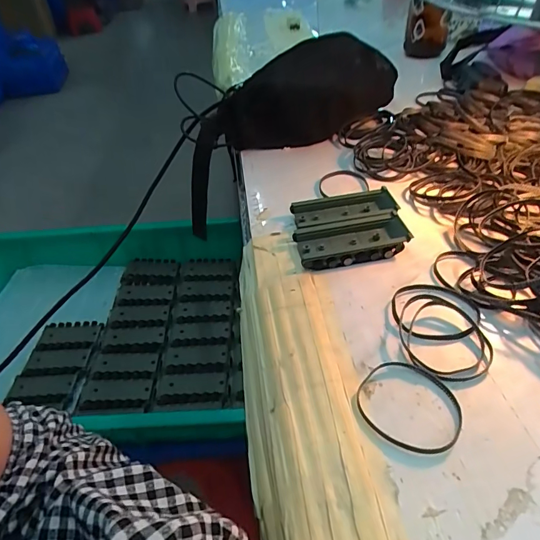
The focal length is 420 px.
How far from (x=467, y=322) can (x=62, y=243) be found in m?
0.652

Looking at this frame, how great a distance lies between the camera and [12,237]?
71.3 centimetres

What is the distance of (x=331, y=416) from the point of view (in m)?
0.262

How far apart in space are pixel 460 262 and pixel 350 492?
22.3 centimetres

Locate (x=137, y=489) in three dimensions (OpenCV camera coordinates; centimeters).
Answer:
(-7.1, 11.8, 22.6)

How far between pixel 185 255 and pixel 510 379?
0.549 meters

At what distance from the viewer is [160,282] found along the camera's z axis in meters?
0.692

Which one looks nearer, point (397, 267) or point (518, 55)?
point (397, 267)

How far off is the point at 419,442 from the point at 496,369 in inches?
3.15

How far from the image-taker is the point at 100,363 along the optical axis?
57.8cm

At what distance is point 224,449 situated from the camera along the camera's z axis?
0.496 m

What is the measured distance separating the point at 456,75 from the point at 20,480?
73.9cm

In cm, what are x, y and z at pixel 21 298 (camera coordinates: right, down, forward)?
(-43.3, 5.0, 73.1)

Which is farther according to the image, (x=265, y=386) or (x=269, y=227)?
(x=269, y=227)

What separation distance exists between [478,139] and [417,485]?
14.74 inches

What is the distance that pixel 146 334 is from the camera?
618 mm

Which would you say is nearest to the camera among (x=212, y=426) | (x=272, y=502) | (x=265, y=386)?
(x=272, y=502)

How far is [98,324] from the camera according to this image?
0.637 m

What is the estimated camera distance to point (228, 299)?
0.661 meters

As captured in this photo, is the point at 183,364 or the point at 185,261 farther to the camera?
the point at 185,261

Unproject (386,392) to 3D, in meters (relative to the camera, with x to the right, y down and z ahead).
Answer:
(0.078, 0.082, 0.280)

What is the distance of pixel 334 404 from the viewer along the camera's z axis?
269 millimetres

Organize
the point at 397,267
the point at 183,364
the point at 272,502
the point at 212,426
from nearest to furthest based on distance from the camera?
the point at 272,502 → the point at 397,267 → the point at 212,426 → the point at 183,364
